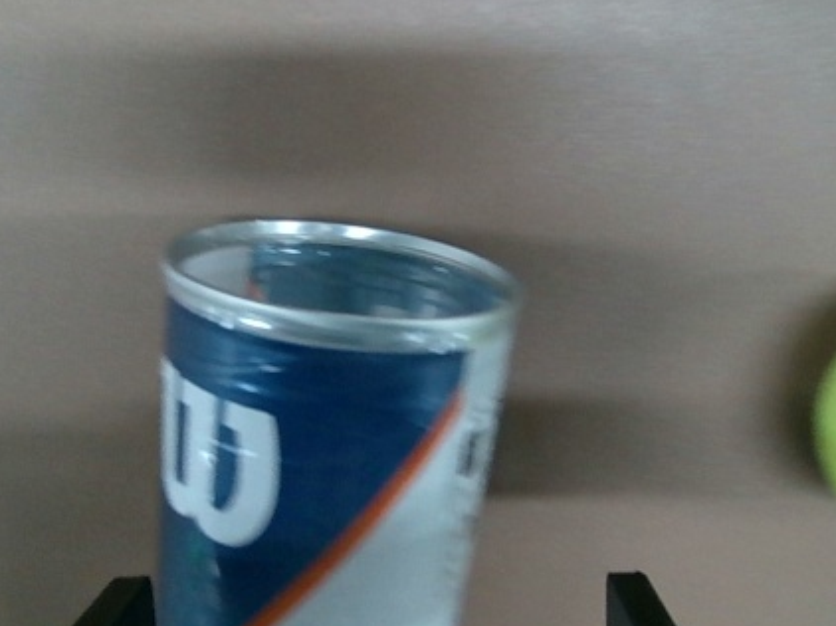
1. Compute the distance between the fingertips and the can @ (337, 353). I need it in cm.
6.0 cm.
